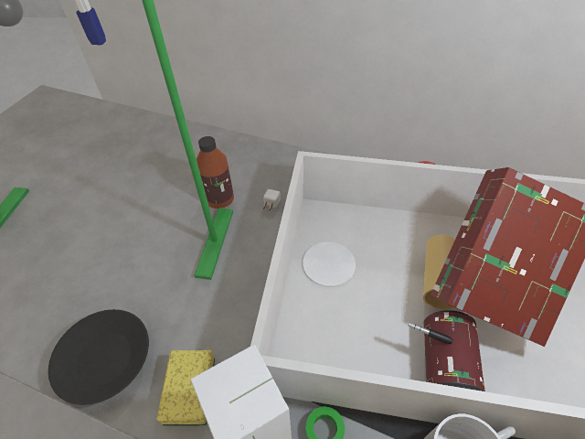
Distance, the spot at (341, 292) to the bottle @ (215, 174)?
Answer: around 12.4 inches
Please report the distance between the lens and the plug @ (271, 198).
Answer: around 31.2 inches
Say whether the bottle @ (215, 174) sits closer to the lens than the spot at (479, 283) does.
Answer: no
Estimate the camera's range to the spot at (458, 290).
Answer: around 21.5 inches
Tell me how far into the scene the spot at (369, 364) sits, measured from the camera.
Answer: around 23.7 inches
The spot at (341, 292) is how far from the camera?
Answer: around 26.8 inches
